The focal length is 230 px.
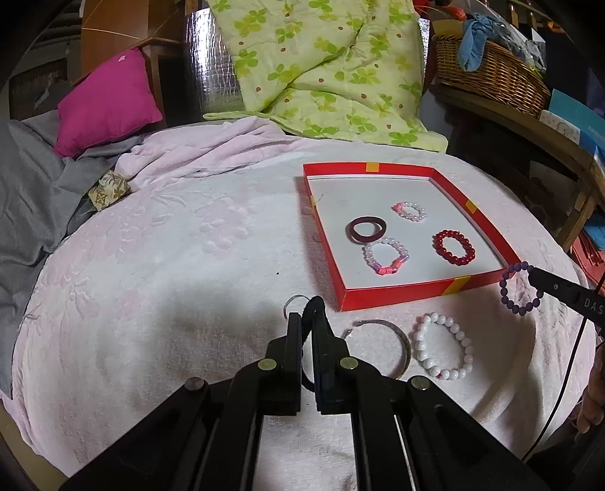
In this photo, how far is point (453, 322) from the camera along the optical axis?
18.8 centimetres

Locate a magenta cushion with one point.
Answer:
[106, 102]

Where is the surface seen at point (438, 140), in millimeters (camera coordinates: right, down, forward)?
(454, -395, 602)

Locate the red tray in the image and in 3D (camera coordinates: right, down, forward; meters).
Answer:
[397,295], at (0.085, 0.033, 0.194)

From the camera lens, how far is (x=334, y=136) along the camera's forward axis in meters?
0.603

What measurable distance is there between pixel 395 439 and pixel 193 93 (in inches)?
44.67

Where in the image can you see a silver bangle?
[382, 348]

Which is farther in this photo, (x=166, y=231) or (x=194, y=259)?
(x=166, y=231)

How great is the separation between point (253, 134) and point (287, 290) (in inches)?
17.07

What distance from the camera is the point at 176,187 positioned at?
41.0 cm

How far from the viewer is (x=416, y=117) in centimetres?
74.7

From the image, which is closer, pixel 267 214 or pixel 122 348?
pixel 122 348

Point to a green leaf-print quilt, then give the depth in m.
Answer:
(321,64), 0.645 m

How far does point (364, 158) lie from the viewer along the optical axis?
0.488 metres

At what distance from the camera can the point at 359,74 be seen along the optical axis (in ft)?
2.154

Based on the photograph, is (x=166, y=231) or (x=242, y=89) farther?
(x=242, y=89)

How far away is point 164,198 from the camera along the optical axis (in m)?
0.375

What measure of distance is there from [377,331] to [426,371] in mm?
59

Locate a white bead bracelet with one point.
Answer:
(442, 351)

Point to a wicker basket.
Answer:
[488,76]

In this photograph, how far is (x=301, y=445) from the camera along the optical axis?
4.92 inches

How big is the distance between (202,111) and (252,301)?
978 millimetres

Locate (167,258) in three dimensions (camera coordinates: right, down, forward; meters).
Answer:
(-0.167, -0.001, 0.253)
